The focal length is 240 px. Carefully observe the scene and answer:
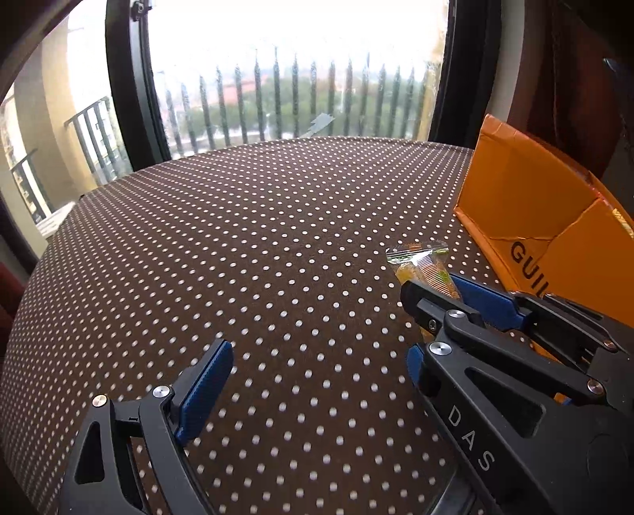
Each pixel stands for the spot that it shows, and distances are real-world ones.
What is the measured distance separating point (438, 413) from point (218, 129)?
1.939 ft

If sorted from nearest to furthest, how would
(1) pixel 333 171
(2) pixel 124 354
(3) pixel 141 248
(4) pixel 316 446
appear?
(4) pixel 316 446 < (2) pixel 124 354 < (3) pixel 141 248 < (1) pixel 333 171

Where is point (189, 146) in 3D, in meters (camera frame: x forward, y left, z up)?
(0.440, 0.303, 0.298)

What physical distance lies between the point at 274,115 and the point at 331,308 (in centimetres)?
49.9

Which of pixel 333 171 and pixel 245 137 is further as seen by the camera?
pixel 245 137

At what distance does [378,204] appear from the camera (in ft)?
0.718

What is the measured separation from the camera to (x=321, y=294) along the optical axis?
0.154 meters

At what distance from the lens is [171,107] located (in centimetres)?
34.6

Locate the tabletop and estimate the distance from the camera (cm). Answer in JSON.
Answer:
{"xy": [257, 245], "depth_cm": 18.1}

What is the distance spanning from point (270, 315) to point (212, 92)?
50.0cm

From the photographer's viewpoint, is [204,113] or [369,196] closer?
[369,196]

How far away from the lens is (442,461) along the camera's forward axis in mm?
88

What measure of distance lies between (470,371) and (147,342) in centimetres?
17.5

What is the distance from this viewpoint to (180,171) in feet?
0.905

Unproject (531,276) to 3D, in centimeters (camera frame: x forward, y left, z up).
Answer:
(15.7, -18.6, 0.0)

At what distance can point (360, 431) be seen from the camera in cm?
10.1

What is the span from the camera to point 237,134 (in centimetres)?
46.2

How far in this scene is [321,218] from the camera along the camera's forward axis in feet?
0.663
